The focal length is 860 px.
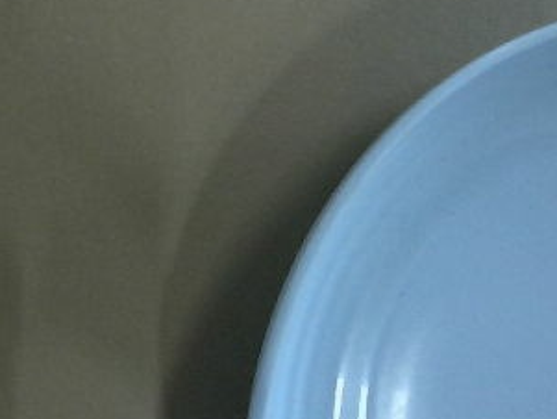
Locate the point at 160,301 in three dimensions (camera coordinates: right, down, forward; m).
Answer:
(-0.027, 0.021, 0.196)

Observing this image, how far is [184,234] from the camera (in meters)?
0.196

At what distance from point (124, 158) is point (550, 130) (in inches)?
4.27

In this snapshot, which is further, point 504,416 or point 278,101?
point 504,416

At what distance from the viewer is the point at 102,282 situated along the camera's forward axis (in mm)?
191

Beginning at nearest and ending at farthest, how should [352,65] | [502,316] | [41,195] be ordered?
[41,195] → [352,65] → [502,316]

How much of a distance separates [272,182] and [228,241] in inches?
0.68

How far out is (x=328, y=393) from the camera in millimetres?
207

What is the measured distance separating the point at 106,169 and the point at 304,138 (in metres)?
0.047

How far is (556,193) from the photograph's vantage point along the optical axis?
0.227m

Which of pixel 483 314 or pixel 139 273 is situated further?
pixel 483 314

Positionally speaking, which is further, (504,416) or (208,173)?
(504,416)

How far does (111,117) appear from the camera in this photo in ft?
0.611

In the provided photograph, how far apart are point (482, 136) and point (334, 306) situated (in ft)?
0.181

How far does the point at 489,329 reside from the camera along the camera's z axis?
8.88 inches

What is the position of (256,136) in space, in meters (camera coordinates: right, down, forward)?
(-0.005, -0.017, 0.199)

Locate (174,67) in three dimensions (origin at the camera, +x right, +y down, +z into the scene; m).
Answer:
(-0.023, -0.032, 0.190)

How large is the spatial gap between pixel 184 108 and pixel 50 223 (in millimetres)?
39

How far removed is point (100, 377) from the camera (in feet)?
0.634

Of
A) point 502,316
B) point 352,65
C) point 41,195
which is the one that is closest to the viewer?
point 41,195

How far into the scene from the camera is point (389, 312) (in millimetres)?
214

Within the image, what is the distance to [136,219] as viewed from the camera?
0.628ft

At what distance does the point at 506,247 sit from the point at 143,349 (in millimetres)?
95
